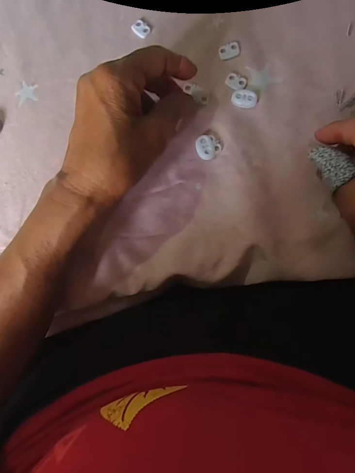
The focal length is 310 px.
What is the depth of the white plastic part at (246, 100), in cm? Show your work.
Opposite edges: (231, 99), (258, 99)
Real span ≈ 2.4 cm
Span in the image = 258 - 231 = 27 px
Distance = focal length * real span / span in the image = 310 * 2.4 / 27 = 27.6 cm
